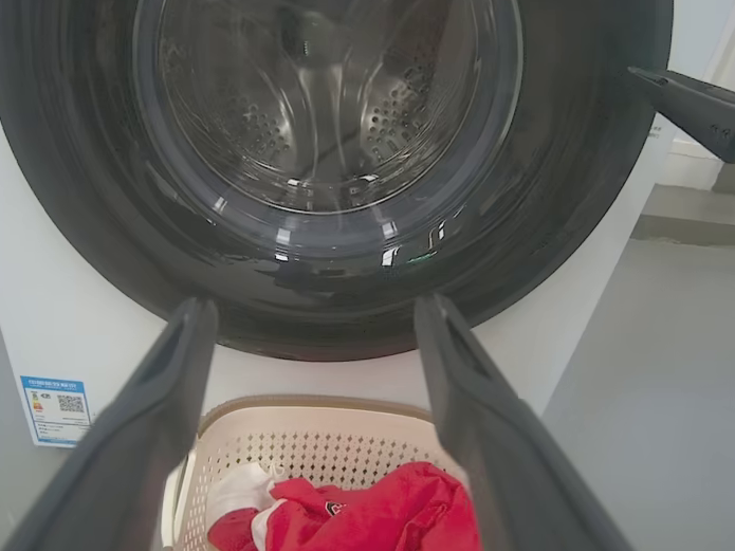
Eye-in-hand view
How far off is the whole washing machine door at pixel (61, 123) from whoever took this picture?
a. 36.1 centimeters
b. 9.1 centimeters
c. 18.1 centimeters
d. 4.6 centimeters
a. 36.1 centimeters
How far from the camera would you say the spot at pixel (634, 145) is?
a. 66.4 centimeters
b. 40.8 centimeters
b. 40.8 centimeters
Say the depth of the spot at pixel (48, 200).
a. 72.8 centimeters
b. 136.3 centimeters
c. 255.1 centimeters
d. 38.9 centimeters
d. 38.9 centimeters
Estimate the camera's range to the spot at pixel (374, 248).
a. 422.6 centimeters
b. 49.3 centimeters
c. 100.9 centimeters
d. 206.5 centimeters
b. 49.3 centimeters
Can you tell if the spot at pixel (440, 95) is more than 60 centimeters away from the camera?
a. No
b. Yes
a. No
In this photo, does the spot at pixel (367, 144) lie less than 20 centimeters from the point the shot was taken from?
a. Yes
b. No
b. No
